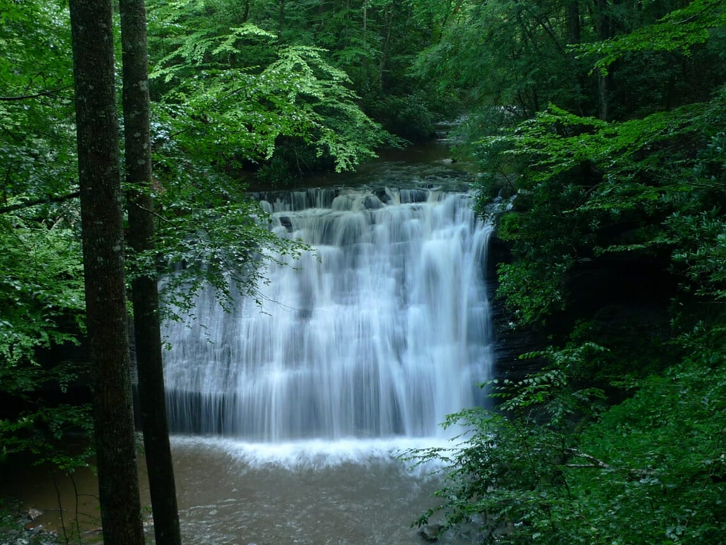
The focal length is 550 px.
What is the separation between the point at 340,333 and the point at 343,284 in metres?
1.20

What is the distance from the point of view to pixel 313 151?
17.1 meters

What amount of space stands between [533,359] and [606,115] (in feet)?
15.4

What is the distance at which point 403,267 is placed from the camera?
1214 centimetres

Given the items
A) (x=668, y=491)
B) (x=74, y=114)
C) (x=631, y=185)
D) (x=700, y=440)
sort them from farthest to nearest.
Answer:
1. (x=631, y=185)
2. (x=74, y=114)
3. (x=700, y=440)
4. (x=668, y=491)

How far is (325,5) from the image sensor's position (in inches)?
798

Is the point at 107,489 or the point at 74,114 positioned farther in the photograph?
the point at 74,114

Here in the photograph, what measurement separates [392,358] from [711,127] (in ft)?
22.9

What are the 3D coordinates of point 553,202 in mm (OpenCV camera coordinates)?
(3107, -1142, 8956)

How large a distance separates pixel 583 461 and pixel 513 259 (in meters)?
6.68

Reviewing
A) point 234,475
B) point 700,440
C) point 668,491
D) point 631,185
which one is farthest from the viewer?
point 234,475

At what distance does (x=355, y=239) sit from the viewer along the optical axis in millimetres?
12845

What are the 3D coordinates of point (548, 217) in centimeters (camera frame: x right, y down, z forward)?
(300, -89, 891)

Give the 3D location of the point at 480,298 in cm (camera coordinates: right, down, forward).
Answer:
(245, 55, 1146)

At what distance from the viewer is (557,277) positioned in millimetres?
8864

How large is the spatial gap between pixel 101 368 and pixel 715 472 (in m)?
3.94

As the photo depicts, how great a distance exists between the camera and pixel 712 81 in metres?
10.7

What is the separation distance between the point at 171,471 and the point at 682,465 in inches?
161

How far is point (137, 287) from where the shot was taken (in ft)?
15.3

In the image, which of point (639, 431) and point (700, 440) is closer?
point (700, 440)

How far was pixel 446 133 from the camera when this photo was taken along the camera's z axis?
69.7 feet

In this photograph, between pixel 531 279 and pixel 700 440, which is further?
pixel 531 279

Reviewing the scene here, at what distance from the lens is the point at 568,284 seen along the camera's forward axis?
32.0 ft
